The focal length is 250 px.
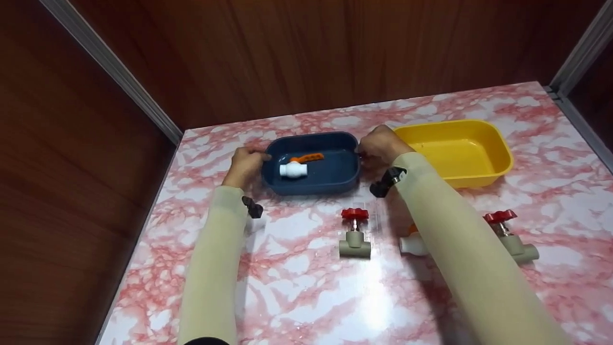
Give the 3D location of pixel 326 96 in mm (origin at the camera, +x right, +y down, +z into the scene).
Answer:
(77, -242, 777)

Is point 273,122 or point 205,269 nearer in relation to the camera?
point 205,269

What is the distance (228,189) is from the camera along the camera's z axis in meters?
0.516

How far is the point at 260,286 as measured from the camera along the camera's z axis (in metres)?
0.545

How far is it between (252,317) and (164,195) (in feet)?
1.492

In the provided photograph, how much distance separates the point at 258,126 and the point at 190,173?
0.857ft

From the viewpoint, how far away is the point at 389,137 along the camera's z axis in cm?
49.0

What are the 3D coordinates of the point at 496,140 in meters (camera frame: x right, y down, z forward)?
(0.434, -0.076, 0.562)

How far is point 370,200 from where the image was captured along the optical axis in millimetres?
601

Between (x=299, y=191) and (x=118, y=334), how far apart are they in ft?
1.673

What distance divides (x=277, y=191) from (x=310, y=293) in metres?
0.261

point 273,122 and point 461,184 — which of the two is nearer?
point 461,184

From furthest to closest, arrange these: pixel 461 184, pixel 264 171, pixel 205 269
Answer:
pixel 264 171 > pixel 461 184 > pixel 205 269

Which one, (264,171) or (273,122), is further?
(273,122)

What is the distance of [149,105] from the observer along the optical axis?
783mm

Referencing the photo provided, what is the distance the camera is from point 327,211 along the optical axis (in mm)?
610

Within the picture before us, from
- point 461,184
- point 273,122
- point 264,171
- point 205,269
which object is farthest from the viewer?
point 273,122

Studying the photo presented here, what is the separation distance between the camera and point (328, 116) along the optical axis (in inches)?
31.28

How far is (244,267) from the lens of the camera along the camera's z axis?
0.577m

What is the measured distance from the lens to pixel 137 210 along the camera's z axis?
775mm

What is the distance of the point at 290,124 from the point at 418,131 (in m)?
0.381

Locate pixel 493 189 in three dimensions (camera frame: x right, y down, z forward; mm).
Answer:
(424, 33, 556)

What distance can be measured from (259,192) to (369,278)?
35.0 cm
